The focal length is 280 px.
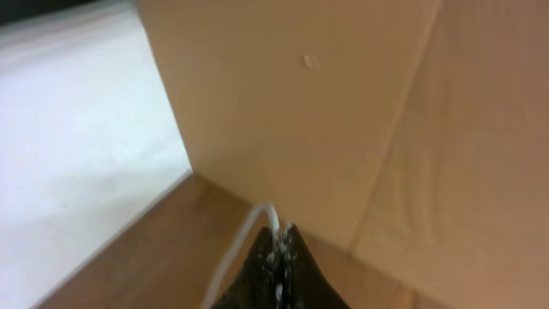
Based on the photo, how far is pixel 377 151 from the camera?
356 millimetres

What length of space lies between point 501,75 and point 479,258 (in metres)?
0.26

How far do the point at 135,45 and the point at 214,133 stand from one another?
201 mm

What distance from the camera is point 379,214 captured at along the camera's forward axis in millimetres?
425

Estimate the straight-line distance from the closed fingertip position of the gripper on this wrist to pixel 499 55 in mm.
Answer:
262

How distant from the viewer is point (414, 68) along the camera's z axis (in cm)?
27.2

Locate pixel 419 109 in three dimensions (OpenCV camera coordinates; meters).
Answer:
(0.157, -0.046, 0.294)

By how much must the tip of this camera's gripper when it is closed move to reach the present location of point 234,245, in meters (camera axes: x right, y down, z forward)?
(-0.074, 0.149, 0.458)

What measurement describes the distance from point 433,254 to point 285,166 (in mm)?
263

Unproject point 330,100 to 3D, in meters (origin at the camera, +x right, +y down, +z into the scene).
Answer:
(0.074, -0.066, 0.349)

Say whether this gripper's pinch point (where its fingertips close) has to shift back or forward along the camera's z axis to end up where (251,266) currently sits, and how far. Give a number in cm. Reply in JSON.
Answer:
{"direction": "back", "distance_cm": 2.7}

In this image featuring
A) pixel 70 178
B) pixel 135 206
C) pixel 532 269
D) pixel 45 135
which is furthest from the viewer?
pixel 135 206

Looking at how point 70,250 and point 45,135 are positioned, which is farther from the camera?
point 70,250

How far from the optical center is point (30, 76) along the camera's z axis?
1.166 ft

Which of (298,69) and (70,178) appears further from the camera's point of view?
(70,178)

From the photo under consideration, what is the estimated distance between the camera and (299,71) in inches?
13.70

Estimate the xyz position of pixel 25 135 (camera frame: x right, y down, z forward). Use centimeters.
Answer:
(-33.3, -2.4, 37.2)

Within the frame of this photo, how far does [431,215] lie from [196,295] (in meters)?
0.40

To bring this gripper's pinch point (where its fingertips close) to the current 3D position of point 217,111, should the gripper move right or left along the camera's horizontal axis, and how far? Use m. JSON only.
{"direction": "left", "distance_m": 0.096}

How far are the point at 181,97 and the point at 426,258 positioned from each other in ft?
1.65

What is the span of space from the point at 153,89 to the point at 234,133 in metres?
0.18

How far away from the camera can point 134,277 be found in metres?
0.51

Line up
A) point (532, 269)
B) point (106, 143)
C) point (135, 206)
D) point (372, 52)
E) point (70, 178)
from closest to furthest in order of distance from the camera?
point (372, 52) → point (532, 269) → point (70, 178) → point (106, 143) → point (135, 206)

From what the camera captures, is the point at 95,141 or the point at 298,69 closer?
the point at 298,69

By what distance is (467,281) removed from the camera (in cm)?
41.0

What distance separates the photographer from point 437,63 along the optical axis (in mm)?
259

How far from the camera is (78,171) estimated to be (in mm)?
455
